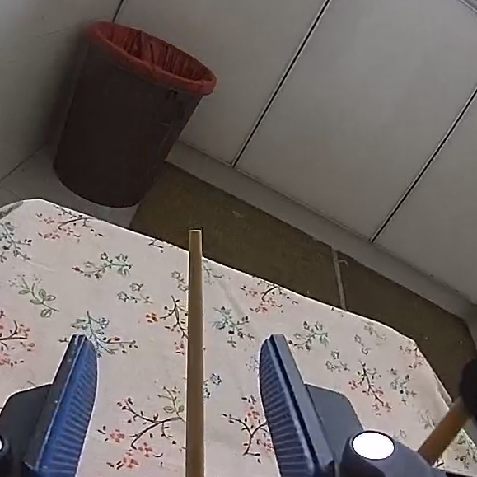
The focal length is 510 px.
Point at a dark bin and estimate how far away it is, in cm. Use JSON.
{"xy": [137, 90], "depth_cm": 84.8}
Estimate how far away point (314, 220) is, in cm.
123.9
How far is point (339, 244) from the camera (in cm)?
125.7
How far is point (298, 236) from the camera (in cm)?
124.9
